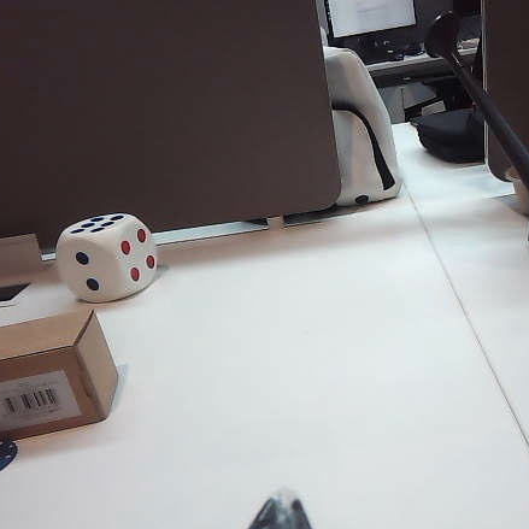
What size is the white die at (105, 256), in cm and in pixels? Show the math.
Real size: about 9.9 cm
Edges: (96, 217), (116, 298)
Size in pixels = sqrt((116 - 96)^2 + (298 - 217)^2) = 83 px
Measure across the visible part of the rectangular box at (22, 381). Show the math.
Real size: about 8.8 cm
Edges: (11, 326), (34, 435)
Size in pixels = sqrt((34 - 11)^2 + (435 - 326)^2) = 111 px
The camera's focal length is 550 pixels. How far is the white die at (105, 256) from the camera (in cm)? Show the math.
Depth = focal length * real size / size in pixels = 550 * 9.9 / 83 = 65.6 cm
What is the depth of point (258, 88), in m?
0.69
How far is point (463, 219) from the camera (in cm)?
70.4
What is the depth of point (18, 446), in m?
0.40
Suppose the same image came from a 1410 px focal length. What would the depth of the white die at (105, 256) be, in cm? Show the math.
Depth = focal length * real size / size in pixels = 1410 * 9.9 / 83 = 168.2 cm
